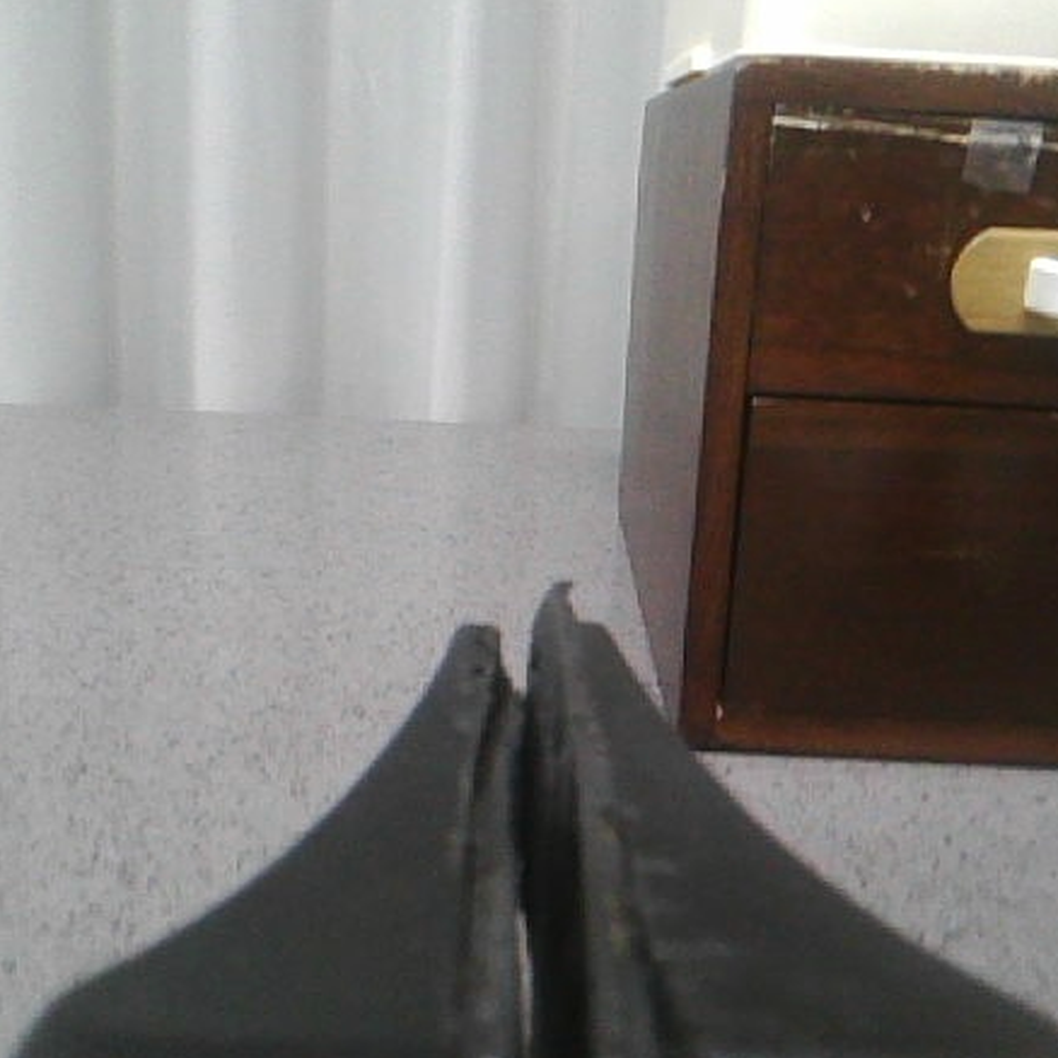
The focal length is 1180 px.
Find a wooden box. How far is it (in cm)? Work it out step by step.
Location: (945, 522)
Endpoints: (957, 760), (987, 69)
Apparent size = √((987 − 957)² + (760 − 69)²) = 692 px
Physical size ≈ 21.0 cm
Distance from the camera = focal length × physical size ÷ apparent size = 1180 × 21.0 ÷ 692 = 35.8 cm
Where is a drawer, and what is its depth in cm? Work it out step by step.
Location: (972, 583)
Endpoints: (1010, 759), (1029, 412)
Apparent size = √((1029 − 1010)² + (759 − 412)²) = 348 px
Physical size ≈ 11.3 cm
Distance from the camera = focal length × physical size ÷ apparent size = 1180 × 11.3 ÷ 348 = 38.3 cm
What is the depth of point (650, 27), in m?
0.746
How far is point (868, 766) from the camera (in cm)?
37.7
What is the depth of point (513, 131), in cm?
75.7
